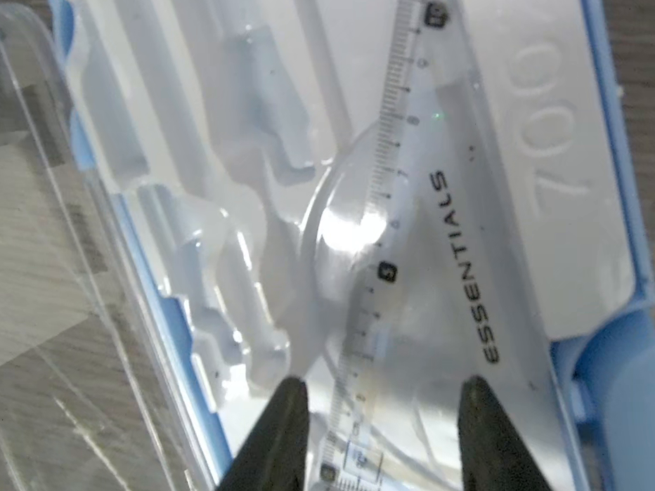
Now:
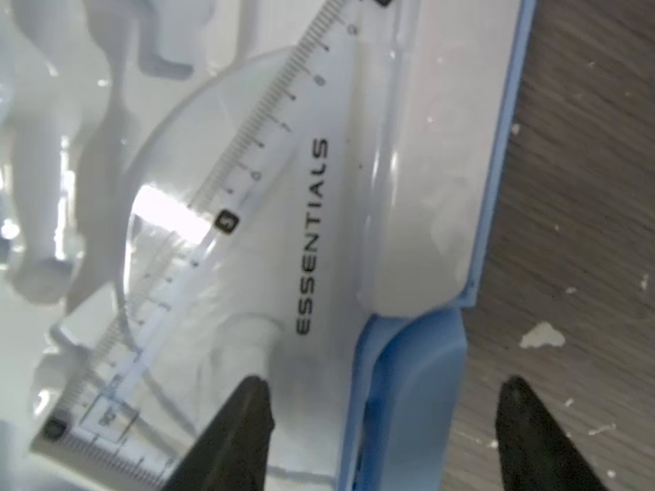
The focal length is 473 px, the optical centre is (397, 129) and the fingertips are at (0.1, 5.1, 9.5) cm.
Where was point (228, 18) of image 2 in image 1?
[321, 120]
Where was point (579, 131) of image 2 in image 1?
out of view
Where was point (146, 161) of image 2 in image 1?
[309, 252]
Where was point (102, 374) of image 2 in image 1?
[343, 426]
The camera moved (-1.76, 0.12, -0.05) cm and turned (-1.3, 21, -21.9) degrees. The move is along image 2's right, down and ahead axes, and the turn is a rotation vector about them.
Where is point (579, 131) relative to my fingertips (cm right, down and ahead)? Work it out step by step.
In image 1: out of view, so can't triangulate
Estimated depth ≈ 10.5 cm
Right of the camera = (x − centre x) × depth ÷ focal length = (579 − 397) × 10.5 ÷ 473 = 4.0 cm
Down from the camera = (y − centre y) × depth ÷ focal length = (131 − 129) × 10.5 ÷ 473 = 0.0 cm
From the fingertips = (right, down, depth) − fingertips = (4.0, 0.0, 10.5) − (0.1, 5.1, 9.5) = (3.9, -5.1, 1.0) cm
Would closing now pinch that exact spot? no
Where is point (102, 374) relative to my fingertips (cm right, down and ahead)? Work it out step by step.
In image 1: (343, 426)
Lens distortion: small, but non-square pixels can throw off triangulation
Estimated depth ≈ 9.1 cm
Right of the camera ≈ -5.6 cm
Down from the camera ≈ 4.4 cm
From the fingertips = (right, down, depth) − fingertips = (-5.6, 4.4, 9.1) − (0.1, 5.1, 9.5) = (-5.7, -0.7, -0.4) cm
Would closing now pinch that exact spot? no
